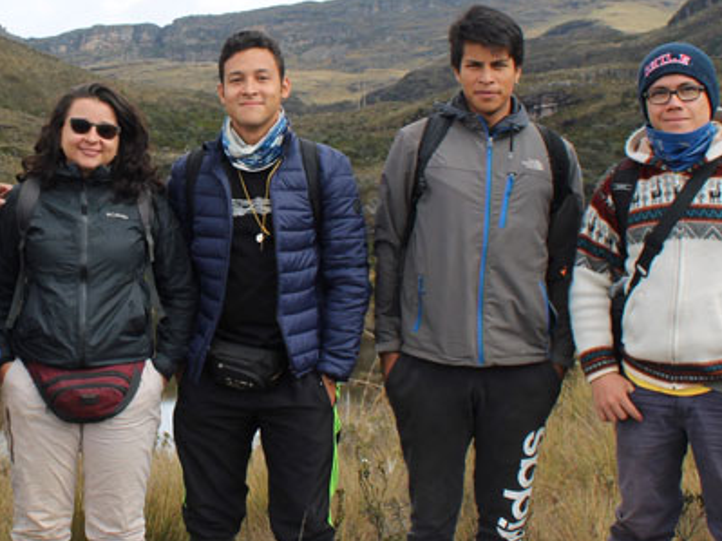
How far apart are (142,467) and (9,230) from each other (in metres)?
0.97

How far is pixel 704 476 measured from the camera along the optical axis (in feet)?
9.07

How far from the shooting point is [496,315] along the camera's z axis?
2.90 metres

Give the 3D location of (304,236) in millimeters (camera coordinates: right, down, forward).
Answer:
(-201, -120, 2939)

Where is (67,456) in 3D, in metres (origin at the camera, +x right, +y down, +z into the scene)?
(-1.03, 0.66, 2.81)

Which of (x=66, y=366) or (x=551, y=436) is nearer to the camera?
(x=66, y=366)

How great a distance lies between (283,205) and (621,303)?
114cm

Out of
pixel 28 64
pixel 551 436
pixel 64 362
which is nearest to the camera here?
pixel 64 362

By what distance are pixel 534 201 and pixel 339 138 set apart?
5439 cm

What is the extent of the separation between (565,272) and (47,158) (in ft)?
6.05

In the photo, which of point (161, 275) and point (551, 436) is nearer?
point (161, 275)

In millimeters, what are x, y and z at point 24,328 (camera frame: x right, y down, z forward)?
(-1163, 199, 2757)

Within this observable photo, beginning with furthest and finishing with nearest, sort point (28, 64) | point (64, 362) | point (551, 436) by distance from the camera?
point (28, 64) → point (551, 436) → point (64, 362)

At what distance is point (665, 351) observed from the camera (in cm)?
273

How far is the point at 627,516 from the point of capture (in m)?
2.86

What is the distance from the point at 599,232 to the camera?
292cm

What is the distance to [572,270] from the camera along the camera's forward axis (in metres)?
3.00

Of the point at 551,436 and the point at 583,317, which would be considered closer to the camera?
the point at 583,317

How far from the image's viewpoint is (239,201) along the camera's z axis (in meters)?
2.94

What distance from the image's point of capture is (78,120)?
279 centimetres

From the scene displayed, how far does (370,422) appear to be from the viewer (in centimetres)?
560

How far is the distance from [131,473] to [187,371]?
0.42 meters

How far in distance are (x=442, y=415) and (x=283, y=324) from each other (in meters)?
0.62
